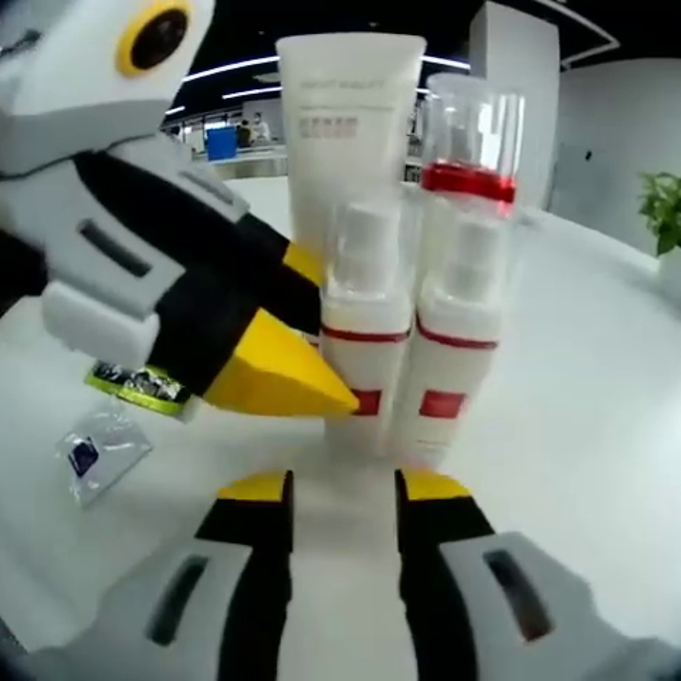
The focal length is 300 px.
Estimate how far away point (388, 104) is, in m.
0.087
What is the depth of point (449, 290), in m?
0.083
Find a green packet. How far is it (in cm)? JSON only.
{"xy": [148, 389], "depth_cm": 16.4}
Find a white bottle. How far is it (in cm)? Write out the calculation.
Pixel: (366, 301)
Endpoints: (322, 328), (409, 328)
Apparent span = 409 - 322 = 87 px
Actual span ≈ 2.6 cm
Distance = focal length · actual span / apparent span = 300 · 2.6 / 87 = 9.0 cm
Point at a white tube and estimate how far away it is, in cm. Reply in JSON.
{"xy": [351, 84], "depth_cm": 8.3}
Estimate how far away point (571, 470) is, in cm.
12.4
